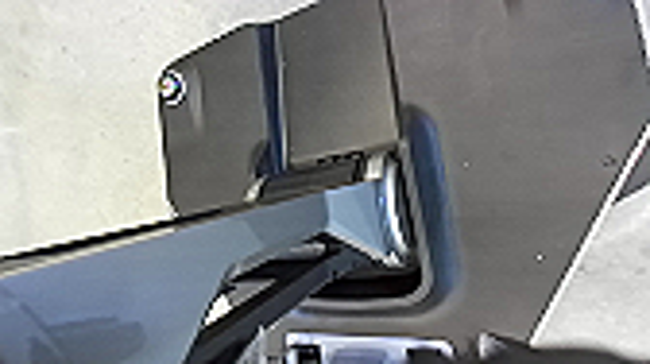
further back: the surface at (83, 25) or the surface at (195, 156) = surface at (83, 25)
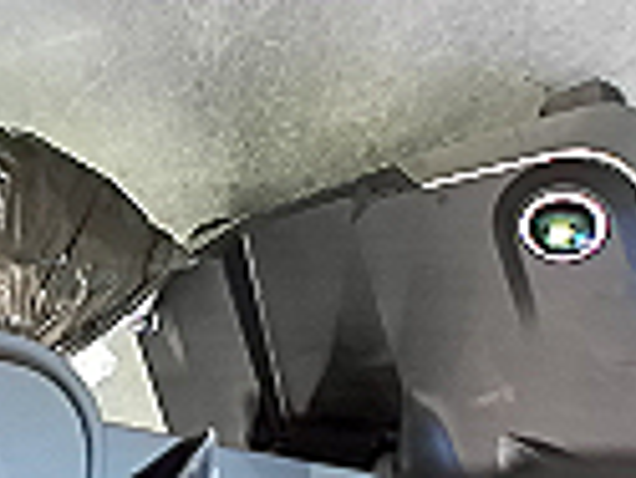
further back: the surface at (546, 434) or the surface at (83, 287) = surface at (83, 287)
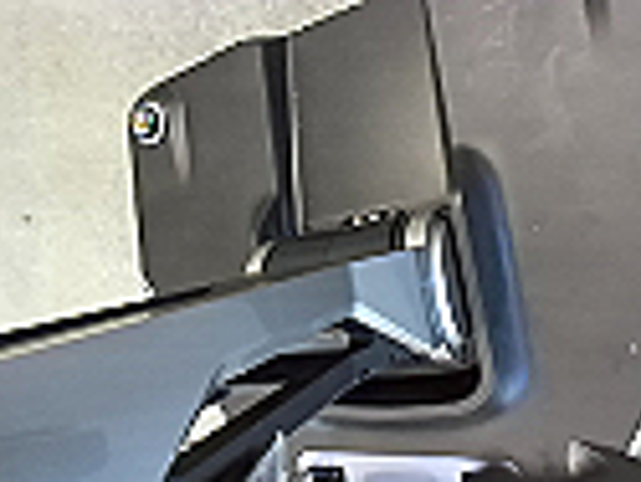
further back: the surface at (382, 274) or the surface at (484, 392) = surface at (484, 392)
